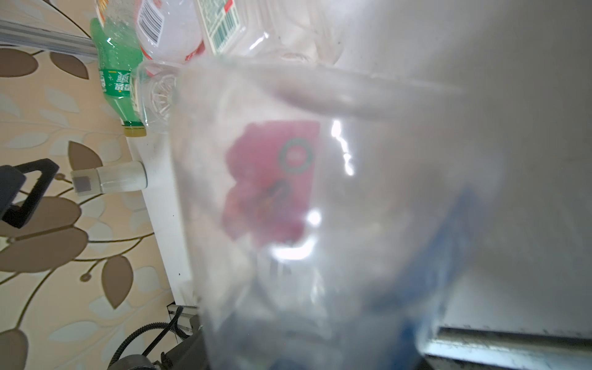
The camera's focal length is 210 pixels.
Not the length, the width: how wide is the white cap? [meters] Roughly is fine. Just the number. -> 0.05
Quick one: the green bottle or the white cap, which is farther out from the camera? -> white cap
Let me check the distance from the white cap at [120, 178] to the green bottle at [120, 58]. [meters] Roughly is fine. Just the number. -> 0.24
